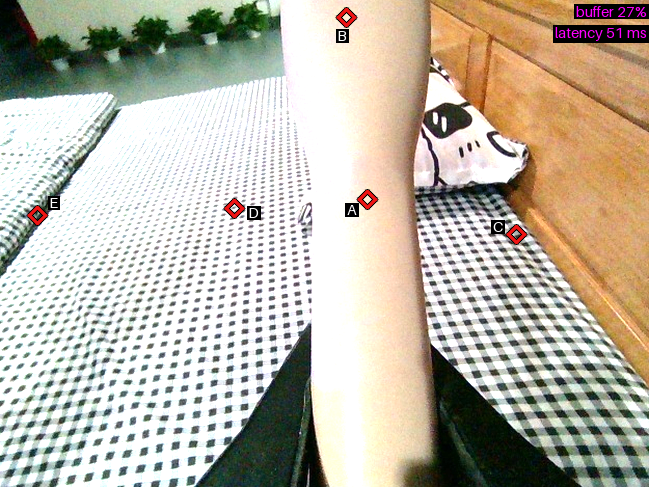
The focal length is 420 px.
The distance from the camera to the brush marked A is 9 centimetres.
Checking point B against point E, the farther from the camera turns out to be point E.
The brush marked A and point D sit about 84 centimetres from each other.
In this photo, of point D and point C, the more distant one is point D.
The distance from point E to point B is 108 centimetres.
